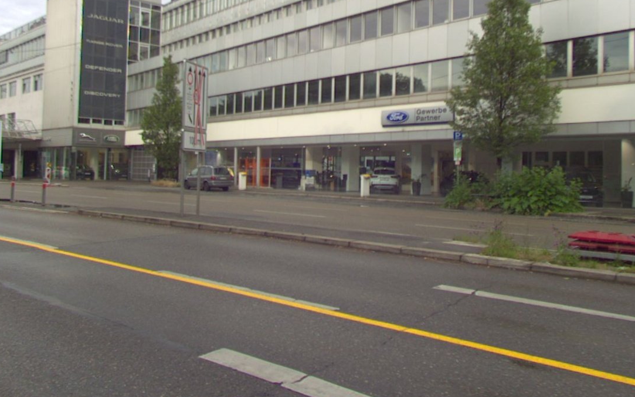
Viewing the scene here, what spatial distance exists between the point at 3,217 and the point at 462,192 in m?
18.0

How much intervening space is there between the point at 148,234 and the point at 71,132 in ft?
161

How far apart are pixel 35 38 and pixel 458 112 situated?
55784mm

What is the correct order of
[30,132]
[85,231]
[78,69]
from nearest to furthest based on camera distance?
[85,231] → [78,69] → [30,132]

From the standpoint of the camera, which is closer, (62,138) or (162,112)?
(162,112)

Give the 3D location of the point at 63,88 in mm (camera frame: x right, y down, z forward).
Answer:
(-25775, -10850, 57602)

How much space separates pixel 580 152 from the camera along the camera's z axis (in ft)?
112

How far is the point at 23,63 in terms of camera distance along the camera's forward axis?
6656cm

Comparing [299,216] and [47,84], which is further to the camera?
[47,84]

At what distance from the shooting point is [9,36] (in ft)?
232

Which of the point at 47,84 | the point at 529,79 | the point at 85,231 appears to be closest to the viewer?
the point at 85,231

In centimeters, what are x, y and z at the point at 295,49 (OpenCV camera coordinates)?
(-166, -1066, 4228)

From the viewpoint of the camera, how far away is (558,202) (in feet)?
73.6

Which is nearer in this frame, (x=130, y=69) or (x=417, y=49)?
(x=417, y=49)

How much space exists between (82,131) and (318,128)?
3042cm

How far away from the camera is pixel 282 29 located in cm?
4004

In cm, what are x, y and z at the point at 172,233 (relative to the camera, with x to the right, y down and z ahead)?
(-298, 70, 1204)

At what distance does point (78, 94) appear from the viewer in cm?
5635

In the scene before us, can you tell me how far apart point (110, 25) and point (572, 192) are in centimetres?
4978

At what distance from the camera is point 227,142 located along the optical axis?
4508 cm

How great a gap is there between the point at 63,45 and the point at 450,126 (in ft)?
146

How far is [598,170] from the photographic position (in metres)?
33.4

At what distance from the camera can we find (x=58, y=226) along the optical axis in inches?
532
